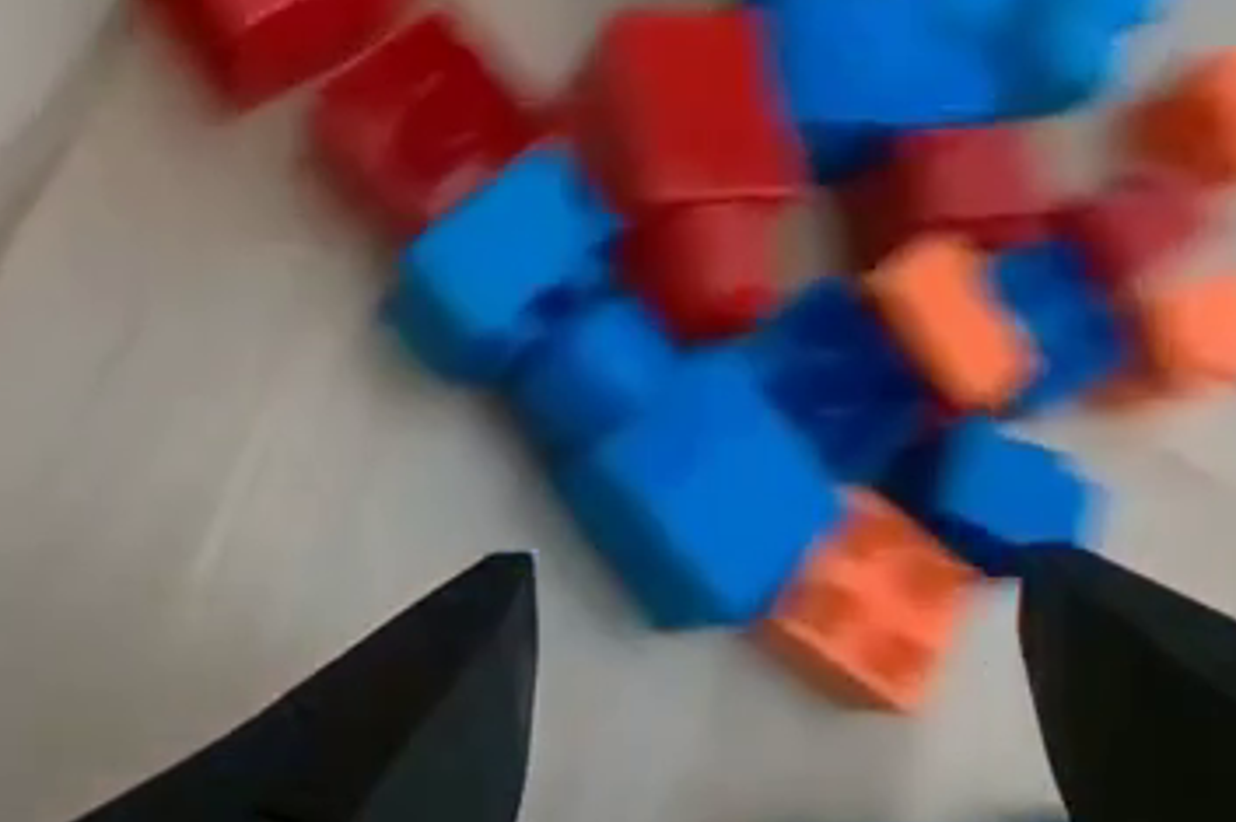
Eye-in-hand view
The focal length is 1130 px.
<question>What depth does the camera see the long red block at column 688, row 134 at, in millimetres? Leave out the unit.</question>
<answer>210</answer>
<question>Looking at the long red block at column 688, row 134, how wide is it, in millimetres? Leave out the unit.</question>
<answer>40</answer>
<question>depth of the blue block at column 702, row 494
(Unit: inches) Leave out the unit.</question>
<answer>7.6</answer>
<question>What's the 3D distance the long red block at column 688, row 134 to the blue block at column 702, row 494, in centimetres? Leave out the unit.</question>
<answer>6.8</answer>
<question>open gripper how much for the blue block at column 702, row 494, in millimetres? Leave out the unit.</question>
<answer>41</answer>
